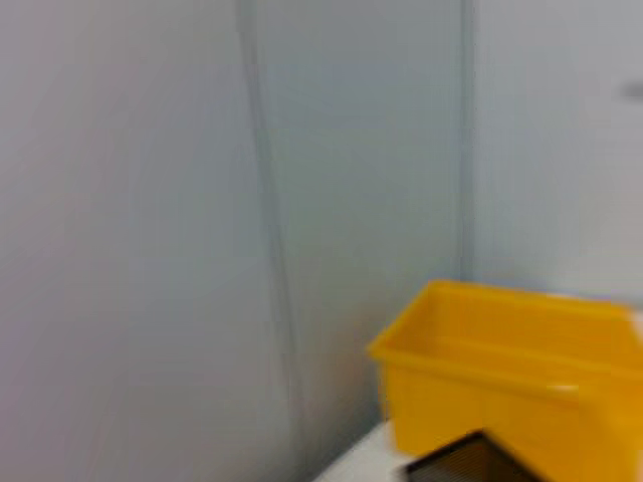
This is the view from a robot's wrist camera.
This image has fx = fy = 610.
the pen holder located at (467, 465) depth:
43 cm
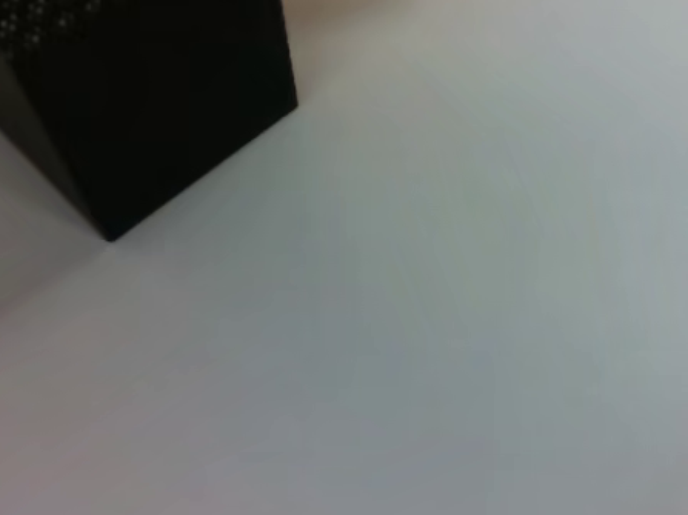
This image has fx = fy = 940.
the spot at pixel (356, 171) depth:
27 cm
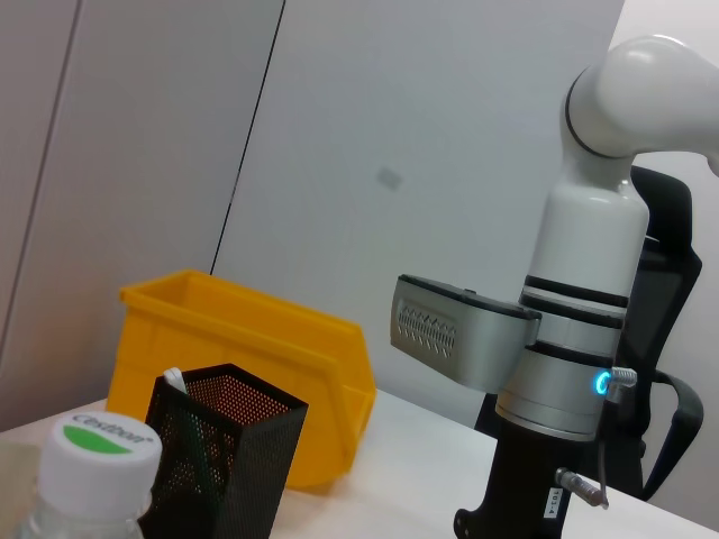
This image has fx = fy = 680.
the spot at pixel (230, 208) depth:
91 cm
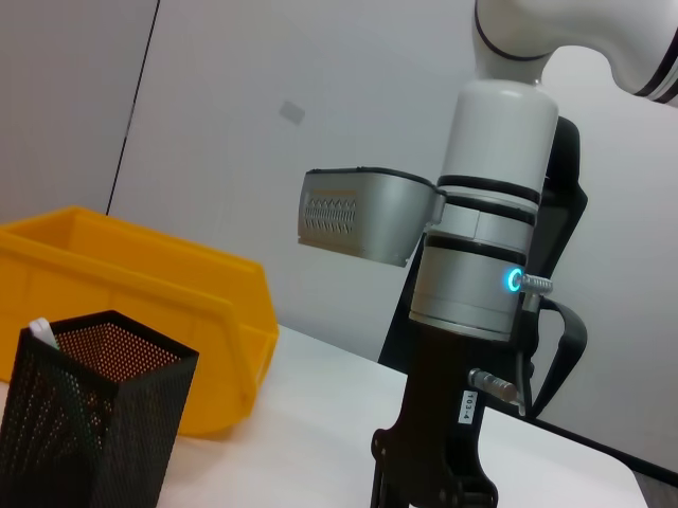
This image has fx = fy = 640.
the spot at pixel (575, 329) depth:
173 cm
